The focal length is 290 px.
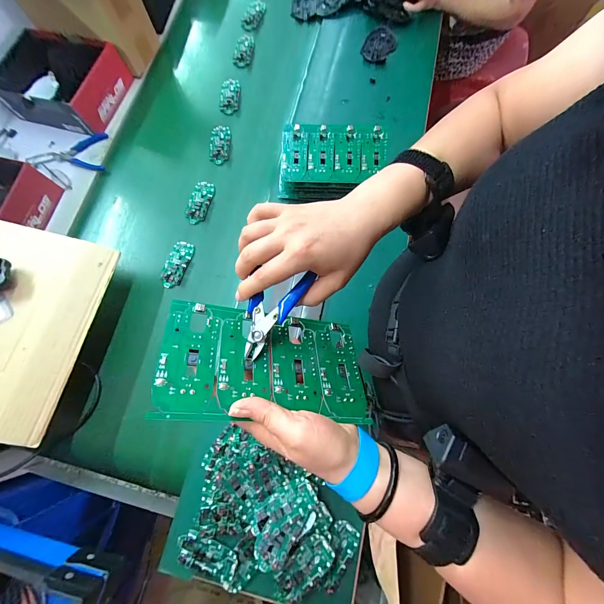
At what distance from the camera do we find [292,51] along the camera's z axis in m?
0.736

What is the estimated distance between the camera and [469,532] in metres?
0.234

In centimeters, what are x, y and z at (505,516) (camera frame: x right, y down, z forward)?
(16.7, 17.5, 25.2)

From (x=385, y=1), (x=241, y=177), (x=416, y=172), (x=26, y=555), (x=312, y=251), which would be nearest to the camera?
(x=312, y=251)

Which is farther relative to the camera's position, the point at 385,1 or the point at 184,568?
the point at 385,1

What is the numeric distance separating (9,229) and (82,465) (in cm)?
44.6

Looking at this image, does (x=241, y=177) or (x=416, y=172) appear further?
(x=241, y=177)

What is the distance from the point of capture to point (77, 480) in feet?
2.047

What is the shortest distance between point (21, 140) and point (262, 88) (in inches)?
22.66

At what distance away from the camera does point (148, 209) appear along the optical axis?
61.0 centimetres

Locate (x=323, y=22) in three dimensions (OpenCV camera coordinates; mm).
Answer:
(58, -748, 753)

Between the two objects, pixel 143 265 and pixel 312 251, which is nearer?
pixel 312 251

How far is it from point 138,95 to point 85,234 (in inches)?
15.19

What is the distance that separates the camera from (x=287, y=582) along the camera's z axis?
1.458 feet

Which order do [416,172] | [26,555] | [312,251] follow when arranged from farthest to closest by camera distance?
[26,555] > [416,172] > [312,251]

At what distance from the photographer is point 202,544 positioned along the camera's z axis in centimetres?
47.7

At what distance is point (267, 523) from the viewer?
1.452 ft

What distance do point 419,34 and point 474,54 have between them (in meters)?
0.353

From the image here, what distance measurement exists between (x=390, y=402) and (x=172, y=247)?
0.501m

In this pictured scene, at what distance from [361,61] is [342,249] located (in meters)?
0.725

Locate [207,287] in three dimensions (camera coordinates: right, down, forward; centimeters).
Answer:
(-19.5, -3.1, 59.7)

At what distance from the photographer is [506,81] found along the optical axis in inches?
11.28

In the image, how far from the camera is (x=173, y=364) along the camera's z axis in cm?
24.1
